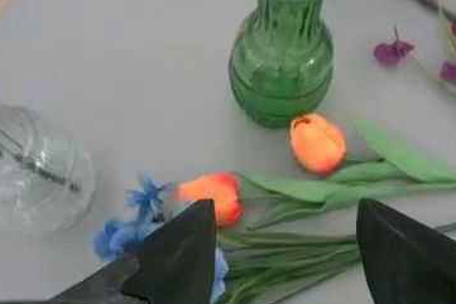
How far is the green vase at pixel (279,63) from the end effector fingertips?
Approximately 6 in.
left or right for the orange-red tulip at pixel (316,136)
The answer is right.
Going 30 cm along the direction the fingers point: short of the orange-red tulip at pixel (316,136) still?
no
